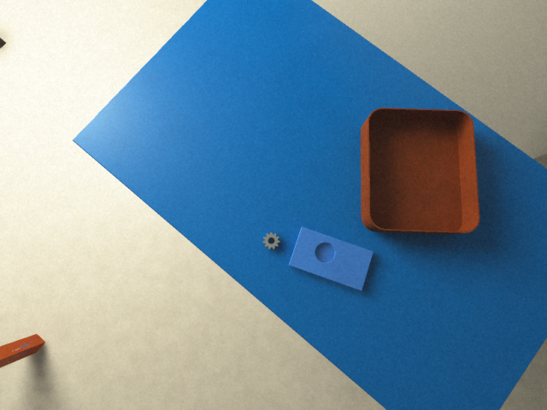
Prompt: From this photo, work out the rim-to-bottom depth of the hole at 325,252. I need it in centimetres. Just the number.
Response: 0.6

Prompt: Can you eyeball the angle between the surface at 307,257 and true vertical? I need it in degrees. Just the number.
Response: 90

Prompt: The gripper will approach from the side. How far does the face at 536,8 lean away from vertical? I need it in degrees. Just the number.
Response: 0

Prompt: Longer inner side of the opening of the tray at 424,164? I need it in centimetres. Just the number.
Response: 21.4

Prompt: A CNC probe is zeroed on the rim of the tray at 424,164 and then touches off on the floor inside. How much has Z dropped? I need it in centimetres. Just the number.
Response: 4.5

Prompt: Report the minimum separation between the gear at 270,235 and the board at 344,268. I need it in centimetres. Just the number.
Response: 2.8

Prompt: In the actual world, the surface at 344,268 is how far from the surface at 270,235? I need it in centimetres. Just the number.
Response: 14.3

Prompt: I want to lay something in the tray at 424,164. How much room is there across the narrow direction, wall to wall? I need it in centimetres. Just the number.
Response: 18.1

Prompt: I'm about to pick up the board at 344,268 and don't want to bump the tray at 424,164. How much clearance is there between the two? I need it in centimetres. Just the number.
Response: 3.5

